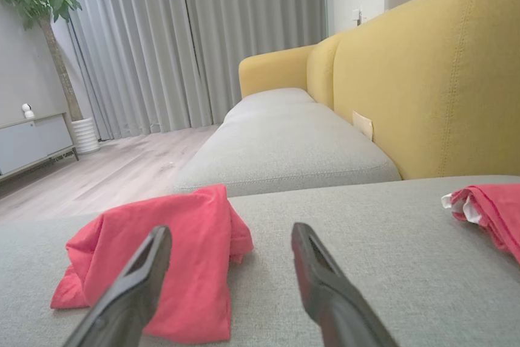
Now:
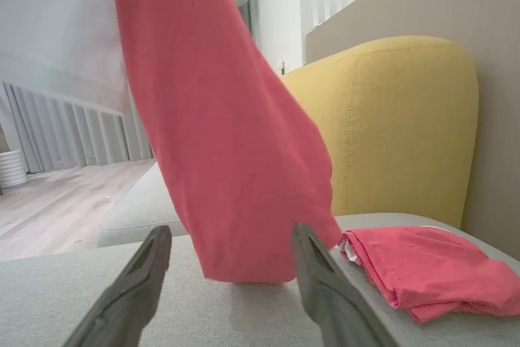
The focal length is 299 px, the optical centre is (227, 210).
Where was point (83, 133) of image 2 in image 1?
[147, 101]
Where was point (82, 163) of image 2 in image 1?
[147, 130]
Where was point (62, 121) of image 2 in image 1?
[128, 90]
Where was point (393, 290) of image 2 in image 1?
out of view
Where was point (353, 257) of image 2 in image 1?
[475, 218]
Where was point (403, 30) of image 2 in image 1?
out of view
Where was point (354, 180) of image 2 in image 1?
[456, 137]
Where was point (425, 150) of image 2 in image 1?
out of view
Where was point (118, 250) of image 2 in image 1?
hidden
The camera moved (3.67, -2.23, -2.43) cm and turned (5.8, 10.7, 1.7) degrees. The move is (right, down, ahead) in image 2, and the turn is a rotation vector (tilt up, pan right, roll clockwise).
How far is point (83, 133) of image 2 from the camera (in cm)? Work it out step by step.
Same point in image 1: (147, 101)
Lens distortion: small
Corrected for the turn = (147, 101) rotated by (-5.8, -10.7, -1.7) degrees = (84, 131)
Disparity in y = 131 - 133 = -2 px, too small to triangulate
Depth ≈ 380.4 cm
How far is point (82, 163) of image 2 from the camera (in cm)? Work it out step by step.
Same point in image 1: (147, 130)
Lens distortion: small
Corrected for the turn = (147, 130) rotated by (-5.8, -10.7, -1.7) degrees = (84, 161)
Disparity in x = 84 - 82 = 2 px, too small to triangulate
Depth ≈ 392.6 cm
